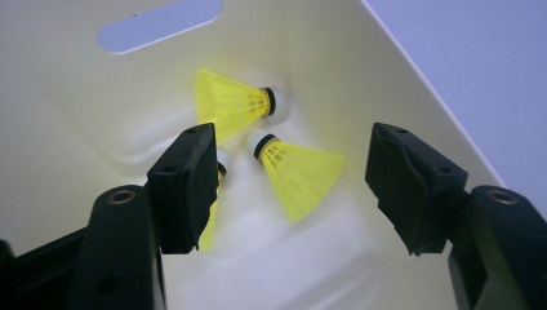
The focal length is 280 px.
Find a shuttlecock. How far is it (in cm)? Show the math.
Position in the image: (232, 103)
Edges: (230, 135), (243, 84)
Size in pixels = √((243 − 230)² + (135 − 84)²) = 53 px
True size ≈ 4.5 cm
Distance = focal length × true size / size in pixels = 280 × 4.5 / 53 = 23.8 cm
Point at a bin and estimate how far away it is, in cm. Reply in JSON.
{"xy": [97, 107], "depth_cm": 20.8}
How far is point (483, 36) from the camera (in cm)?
33.1
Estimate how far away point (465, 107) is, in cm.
29.9
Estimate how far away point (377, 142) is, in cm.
9.9
